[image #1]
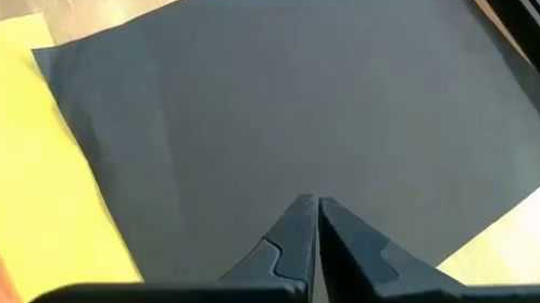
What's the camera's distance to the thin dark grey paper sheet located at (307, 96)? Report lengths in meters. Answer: The image puts the thin dark grey paper sheet located at (307, 96) at a depth of 0.230 m.
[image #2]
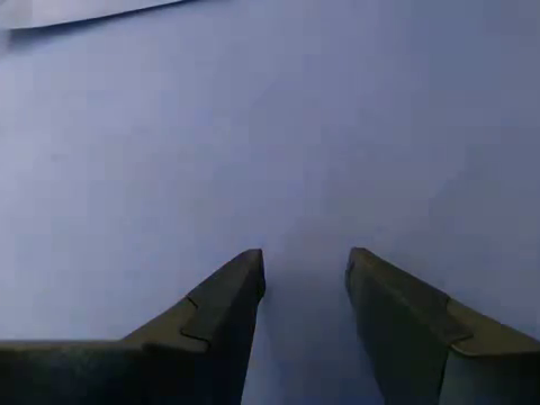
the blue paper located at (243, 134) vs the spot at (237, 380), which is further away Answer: Comparing how far the blue paper located at (243, 134) and the spot at (237, 380) are from the camera, the farther is the blue paper located at (243, 134).
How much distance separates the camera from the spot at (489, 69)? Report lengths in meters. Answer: In camera coordinates, the spot at (489, 69) has a depth of 0.130 m.
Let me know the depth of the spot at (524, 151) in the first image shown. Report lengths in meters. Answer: The spot at (524, 151) in the first image shown is at a depth of 0.235 m.
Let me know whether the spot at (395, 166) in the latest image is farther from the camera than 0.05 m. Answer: Yep.
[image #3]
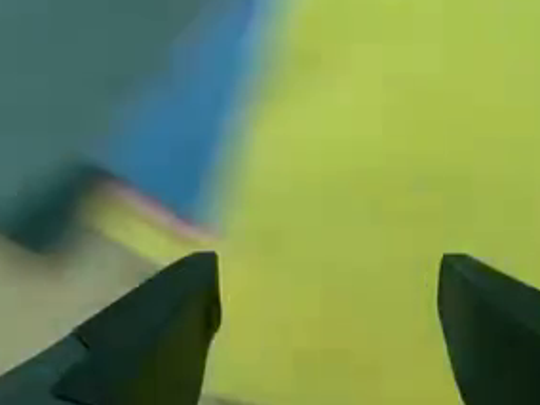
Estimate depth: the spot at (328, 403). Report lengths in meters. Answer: The spot at (328, 403) has a depth from the camera of 0.179 m.
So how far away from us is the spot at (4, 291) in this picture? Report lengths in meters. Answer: Measured from the camera, the spot at (4, 291) is 0.193 m away.
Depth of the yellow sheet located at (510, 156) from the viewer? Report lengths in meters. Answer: The image puts the yellow sheet located at (510, 156) at a depth of 0.211 m.
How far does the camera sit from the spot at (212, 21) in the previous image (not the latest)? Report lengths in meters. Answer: Along the camera's viewing axis, the spot at (212, 21) in the previous image (not the latest) is 0.158 m out.
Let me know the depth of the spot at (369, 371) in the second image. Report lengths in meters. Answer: The spot at (369, 371) in the second image is at a depth of 0.105 m.
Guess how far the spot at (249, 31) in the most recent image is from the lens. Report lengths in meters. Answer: The depth of the spot at (249, 31) in the most recent image is 0.230 m.
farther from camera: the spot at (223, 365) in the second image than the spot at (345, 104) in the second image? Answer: Nope.
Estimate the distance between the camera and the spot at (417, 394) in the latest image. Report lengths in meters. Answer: The depth of the spot at (417, 394) in the latest image is 0.180 m.
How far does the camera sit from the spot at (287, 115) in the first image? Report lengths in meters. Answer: The spot at (287, 115) in the first image sits 0.224 m from the camera.
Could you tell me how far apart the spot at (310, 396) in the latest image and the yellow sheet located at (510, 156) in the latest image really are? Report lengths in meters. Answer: The distance from the spot at (310, 396) in the latest image to the yellow sheet located at (510, 156) in the latest image is 0.105 m.
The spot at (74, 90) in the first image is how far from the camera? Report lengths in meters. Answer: The spot at (74, 90) in the first image sits 0.215 m from the camera.
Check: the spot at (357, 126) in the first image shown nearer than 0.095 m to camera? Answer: Nope.
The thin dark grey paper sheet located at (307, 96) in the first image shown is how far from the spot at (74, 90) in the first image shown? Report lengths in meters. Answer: The estimated distance from the thin dark grey paper sheet located at (307, 96) in the first image shown to the spot at (74, 90) in the first image shown is 0.142 m.
